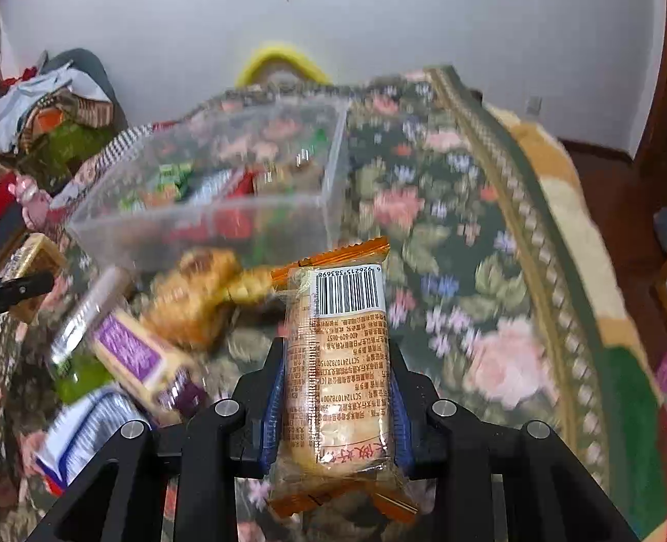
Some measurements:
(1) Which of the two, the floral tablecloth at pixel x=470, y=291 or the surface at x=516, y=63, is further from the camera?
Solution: surface at x=516, y=63
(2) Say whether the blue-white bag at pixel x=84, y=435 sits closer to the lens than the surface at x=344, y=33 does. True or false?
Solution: true
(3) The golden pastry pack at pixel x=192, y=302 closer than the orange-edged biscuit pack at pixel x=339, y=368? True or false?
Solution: false
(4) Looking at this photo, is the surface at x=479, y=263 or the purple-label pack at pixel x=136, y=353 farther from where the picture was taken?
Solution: surface at x=479, y=263
